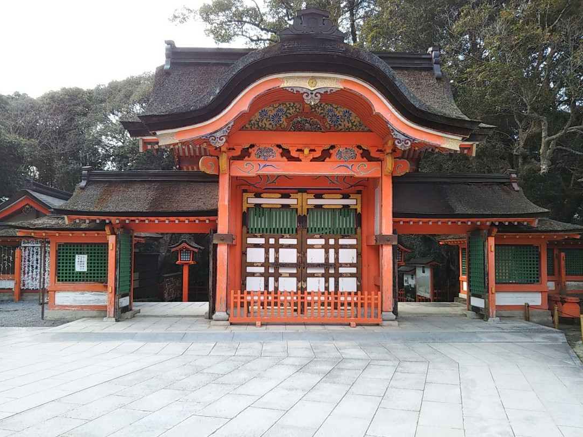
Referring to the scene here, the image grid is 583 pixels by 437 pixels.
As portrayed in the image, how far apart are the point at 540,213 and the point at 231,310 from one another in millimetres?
6933

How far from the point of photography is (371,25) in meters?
16.3

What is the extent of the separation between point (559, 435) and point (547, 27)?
47.1ft

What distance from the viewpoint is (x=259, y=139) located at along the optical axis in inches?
330

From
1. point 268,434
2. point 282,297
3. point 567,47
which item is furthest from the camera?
point 567,47

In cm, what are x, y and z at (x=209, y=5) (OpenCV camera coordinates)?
(-417, -1088, 1998)

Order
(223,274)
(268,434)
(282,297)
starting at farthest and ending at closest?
1. (282,297)
2. (223,274)
3. (268,434)

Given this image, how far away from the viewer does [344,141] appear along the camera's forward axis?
844cm

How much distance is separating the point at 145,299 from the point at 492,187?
12.7 m

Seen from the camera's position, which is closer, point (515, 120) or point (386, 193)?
point (386, 193)

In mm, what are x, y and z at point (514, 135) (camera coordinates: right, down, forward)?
(9688, -3608, 17007)

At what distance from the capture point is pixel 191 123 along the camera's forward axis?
7.27 metres

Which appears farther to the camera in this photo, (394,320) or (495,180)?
(495,180)

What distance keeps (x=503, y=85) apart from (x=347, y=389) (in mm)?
12706

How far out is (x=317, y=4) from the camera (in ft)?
63.1

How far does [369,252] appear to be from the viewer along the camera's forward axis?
9.77m

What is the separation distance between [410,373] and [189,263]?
927 cm

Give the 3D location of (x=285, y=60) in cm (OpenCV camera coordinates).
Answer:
(-12, -285, 707)

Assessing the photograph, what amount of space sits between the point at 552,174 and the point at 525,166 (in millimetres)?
2023

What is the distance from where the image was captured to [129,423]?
3.58 meters

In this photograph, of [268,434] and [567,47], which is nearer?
[268,434]

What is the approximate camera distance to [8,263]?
589 inches

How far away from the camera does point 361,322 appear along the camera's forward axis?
311 inches
